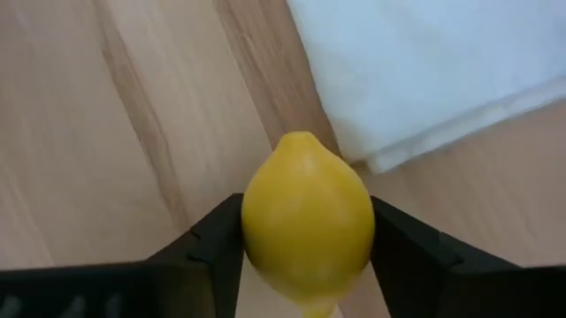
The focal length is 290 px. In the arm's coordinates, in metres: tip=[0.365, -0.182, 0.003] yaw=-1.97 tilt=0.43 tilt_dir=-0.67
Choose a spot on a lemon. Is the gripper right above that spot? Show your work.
Lemon: pixel (307, 212)
Where the gripper would land: (311, 211)
Error right in the picture ≈ -0.008 m
Error up in the picture ≈ 0.003 m
Picture right, in the arm's axes = (cos(yaw), sin(yaw)) = (cos(-1.97), sin(-1.97)) = (-0.389, -0.921)
Picture up, in the arm's axes = (-sin(yaw), cos(yaw)) = (0.921, -0.389)
Move = error right · picture right + error up · picture up = -0.008 · (-0.389, -0.921) + 0.003 · (0.921, -0.389) = (0.006, 0.006) m
Target = tip + move = (0.365, -0.182) + (0.006, 0.006) = (0.371, -0.176) m
Length of the move = √(0.006² + 0.006²) = 0.008 m
Lined up (within 0.02 m)? 0.008 < 0.02, so yes
